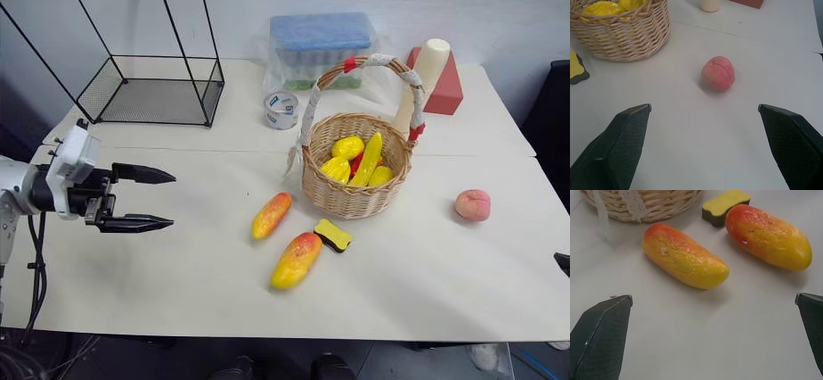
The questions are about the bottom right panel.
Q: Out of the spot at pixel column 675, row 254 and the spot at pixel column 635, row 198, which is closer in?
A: The spot at pixel column 675, row 254.
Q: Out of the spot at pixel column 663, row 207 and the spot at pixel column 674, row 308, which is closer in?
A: The spot at pixel column 674, row 308.
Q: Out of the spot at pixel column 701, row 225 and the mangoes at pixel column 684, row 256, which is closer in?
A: The mangoes at pixel column 684, row 256.
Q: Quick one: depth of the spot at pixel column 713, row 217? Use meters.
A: Around 0.316 m.
